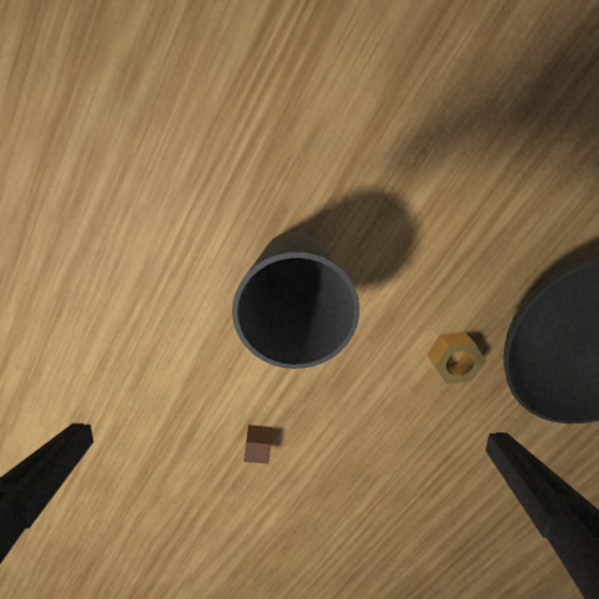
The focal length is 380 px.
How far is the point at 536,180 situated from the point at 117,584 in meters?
0.607

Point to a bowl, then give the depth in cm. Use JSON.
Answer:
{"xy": [557, 347], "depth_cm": 34.5}

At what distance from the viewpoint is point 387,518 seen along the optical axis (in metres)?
0.426

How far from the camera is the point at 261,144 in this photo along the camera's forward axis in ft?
0.909

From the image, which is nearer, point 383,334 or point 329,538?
point 383,334

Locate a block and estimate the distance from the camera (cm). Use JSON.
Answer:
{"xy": [258, 444], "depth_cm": 35.1}

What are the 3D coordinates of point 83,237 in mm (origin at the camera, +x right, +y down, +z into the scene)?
(-168, -48, 298)

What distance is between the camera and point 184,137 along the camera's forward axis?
273mm

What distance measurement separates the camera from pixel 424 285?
32.2 cm

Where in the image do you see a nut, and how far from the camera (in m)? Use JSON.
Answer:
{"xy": [463, 364], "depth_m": 0.343}

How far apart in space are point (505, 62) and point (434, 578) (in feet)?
1.788

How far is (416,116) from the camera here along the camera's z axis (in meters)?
0.273

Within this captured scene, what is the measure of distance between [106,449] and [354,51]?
407 millimetres

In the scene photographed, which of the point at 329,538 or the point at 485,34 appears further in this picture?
the point at 329,538

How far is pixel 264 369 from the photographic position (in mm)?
348

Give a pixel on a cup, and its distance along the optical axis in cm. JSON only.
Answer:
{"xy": [295, 304], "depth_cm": 29.3}

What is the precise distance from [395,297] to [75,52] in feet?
0.952

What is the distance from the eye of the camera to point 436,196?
295 millimetres

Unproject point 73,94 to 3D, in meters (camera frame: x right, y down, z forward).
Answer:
(-0.155, -0.140, 0.261)

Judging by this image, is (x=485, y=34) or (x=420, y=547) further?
(x=420, y=547)

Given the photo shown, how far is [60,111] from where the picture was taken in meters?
0.265
